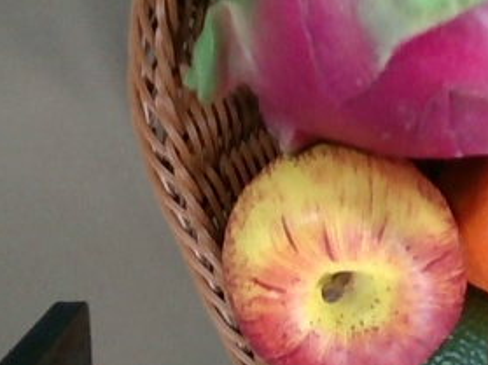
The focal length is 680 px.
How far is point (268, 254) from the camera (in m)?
0.182
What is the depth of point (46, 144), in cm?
28.6
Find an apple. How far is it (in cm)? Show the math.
Pixel: (347, 283)
Edge pixels: (233, 305), (457, 230)
Apparent size = √((457 − 233)² + (305 − 230)²) = 236 px
True size ≈ 6.6 cm
Distance from the camera = focal length × true size ÷ apparent size = 680 × 6.6 ÷ 236 = 19.0 cm
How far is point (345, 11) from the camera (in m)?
0.150
